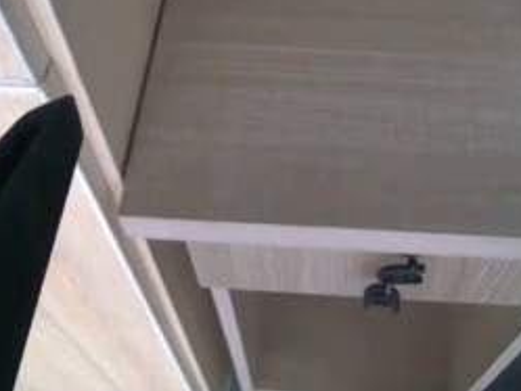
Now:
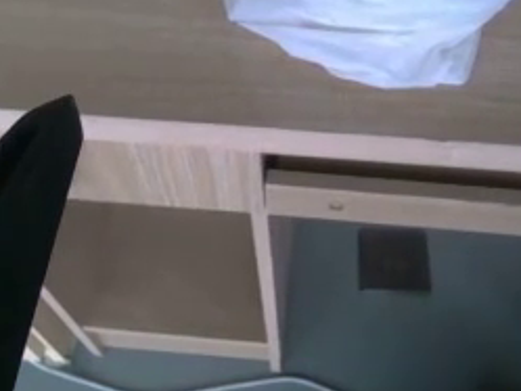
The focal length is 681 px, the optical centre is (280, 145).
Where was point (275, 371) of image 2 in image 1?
out of view
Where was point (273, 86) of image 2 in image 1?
out of view
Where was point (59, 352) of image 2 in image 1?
out of view
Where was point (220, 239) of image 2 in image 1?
hidden
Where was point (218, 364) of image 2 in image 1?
out of view
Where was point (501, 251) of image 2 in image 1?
out of view
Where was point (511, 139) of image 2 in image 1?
out of view
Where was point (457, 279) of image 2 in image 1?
out of view
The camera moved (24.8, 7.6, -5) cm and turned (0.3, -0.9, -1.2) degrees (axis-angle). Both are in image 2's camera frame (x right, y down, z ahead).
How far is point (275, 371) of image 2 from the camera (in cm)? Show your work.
Same point in image 1: out of view, so can't triangulate
Estimated depth ≈ 101.1 cm
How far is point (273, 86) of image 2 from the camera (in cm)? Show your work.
Same point in image 1: out of view, so can't triangulate
Estimated depth ≈ 44.5 cm
